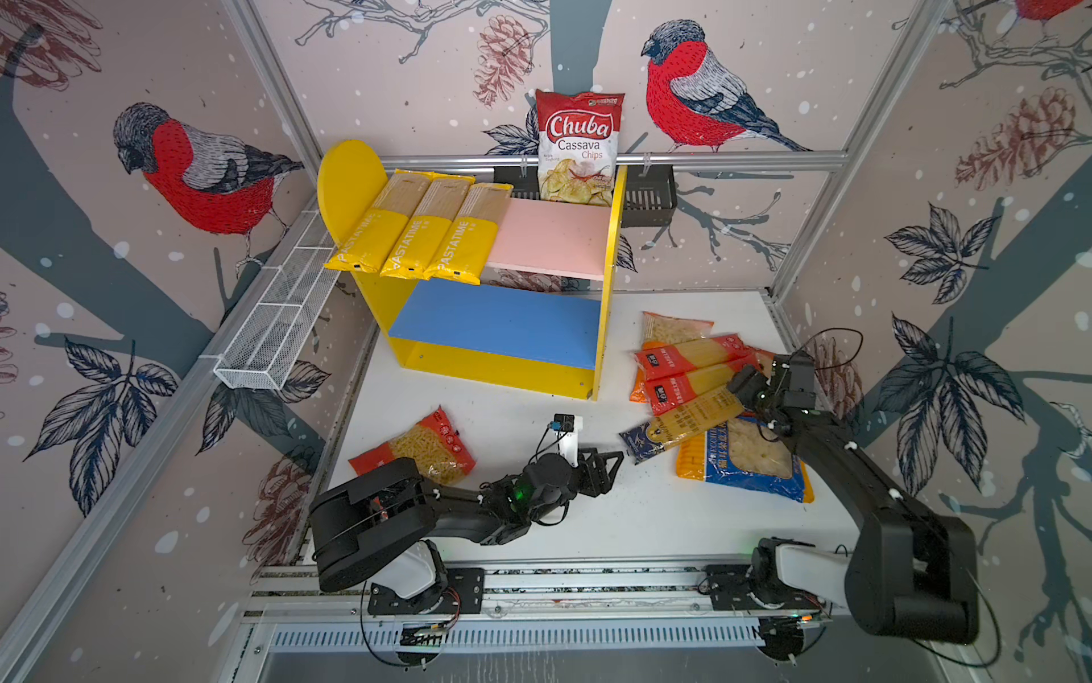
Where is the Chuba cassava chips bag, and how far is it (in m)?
(578, 132), 0.858 m
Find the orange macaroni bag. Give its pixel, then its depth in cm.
(657, 329), 109.2 cm
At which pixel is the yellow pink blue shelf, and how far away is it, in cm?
(538, 316), 99.7 cm
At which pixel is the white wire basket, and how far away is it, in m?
(258, 357), 0.706 m
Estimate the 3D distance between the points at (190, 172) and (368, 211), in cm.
25.9
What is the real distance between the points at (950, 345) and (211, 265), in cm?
126.5
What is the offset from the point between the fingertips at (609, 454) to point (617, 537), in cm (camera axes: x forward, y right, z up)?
0.3, 1.7, -16.4
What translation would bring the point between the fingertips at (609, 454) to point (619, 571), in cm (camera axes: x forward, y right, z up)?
-3.4, 1.5, -21.0
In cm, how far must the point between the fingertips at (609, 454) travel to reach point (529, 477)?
23.6
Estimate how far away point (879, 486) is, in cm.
48.1
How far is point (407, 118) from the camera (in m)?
0.892
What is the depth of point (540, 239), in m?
0.758
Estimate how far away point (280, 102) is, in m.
0.824
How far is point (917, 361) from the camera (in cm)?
77.5
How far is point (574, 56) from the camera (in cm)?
82.2
